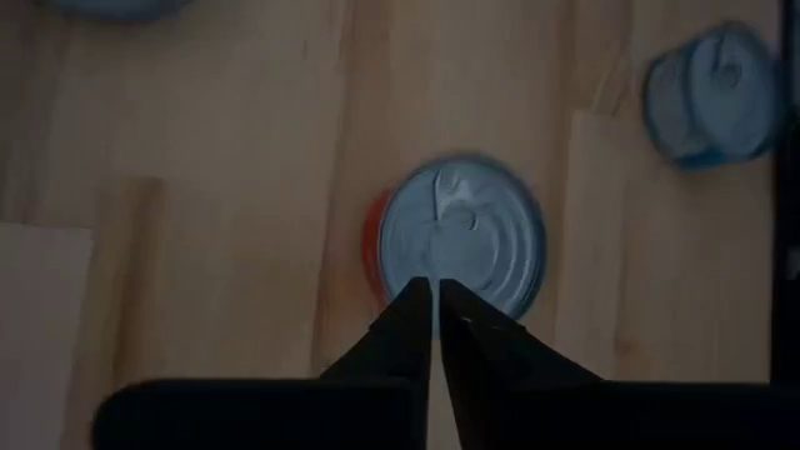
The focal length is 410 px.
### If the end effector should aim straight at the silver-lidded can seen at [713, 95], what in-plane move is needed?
181 millimeters to the right, 48 millimeters up

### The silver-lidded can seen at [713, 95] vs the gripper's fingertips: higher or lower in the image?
higher

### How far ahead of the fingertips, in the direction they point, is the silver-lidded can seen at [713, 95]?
164 millimeters

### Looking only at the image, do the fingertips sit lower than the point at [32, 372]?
no

